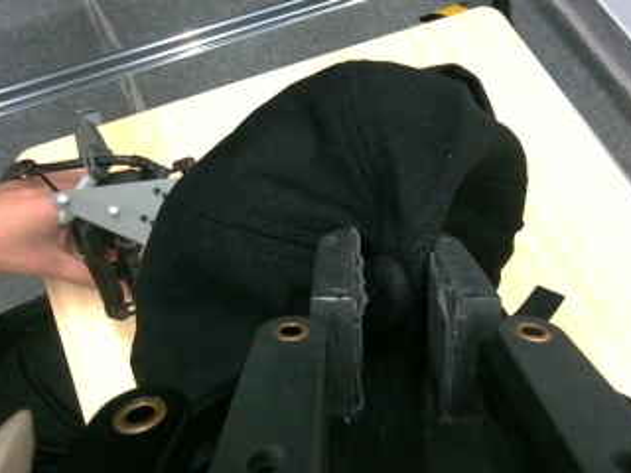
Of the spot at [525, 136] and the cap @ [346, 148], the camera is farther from the spot at [525, 136].
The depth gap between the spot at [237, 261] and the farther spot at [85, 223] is 20.4 cm.
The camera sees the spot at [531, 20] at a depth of 135.3 cm.
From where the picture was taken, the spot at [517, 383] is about 5.9 cm away.
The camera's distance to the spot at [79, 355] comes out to 38.7 cm.
